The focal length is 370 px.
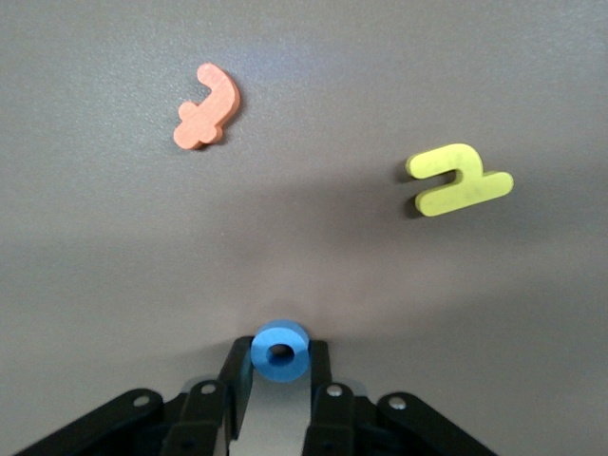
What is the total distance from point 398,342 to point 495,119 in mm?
95

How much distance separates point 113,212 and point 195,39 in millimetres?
75

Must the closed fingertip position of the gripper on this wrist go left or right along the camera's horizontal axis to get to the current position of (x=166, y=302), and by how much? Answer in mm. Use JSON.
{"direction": "left", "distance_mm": 49}

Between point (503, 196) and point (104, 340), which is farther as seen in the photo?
point (104, 340)

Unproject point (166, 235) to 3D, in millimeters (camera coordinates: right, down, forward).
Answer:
(-57, 2, 150)

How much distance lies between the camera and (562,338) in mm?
149

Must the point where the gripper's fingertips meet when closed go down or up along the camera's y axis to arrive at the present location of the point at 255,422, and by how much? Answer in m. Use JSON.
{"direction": "down", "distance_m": 0.028}

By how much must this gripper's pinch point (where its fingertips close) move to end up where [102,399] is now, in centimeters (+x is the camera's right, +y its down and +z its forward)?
(-8.4, 1.9, 0.5)

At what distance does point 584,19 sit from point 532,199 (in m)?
0.06

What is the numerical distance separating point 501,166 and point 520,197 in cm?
1.4

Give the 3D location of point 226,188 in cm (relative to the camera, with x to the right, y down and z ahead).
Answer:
(-3.1, -1.6, 14.4)

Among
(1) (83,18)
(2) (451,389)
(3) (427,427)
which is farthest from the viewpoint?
(2) (451,389)

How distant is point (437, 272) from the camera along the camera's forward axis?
14.6cm

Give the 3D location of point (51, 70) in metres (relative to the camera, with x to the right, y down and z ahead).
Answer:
(-0.097, -0.061, 0.139)

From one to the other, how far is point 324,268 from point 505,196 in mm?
75

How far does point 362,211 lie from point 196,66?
8.3 centimetres

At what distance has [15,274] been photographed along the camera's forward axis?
158mm

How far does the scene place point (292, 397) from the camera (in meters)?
0.16

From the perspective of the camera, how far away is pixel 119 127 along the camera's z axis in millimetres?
142

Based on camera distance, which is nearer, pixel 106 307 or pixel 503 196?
pixel 503 196

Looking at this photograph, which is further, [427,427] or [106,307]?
[106,307]

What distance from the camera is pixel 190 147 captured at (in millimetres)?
134

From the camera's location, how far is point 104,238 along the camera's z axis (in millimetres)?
152

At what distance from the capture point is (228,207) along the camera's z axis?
0.15m

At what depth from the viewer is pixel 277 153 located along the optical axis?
0.14 meters

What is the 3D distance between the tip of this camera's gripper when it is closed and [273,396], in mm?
15

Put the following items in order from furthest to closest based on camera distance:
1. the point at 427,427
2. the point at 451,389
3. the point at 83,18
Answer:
the point at 451,389
the point at 83,18
the point at 427,427
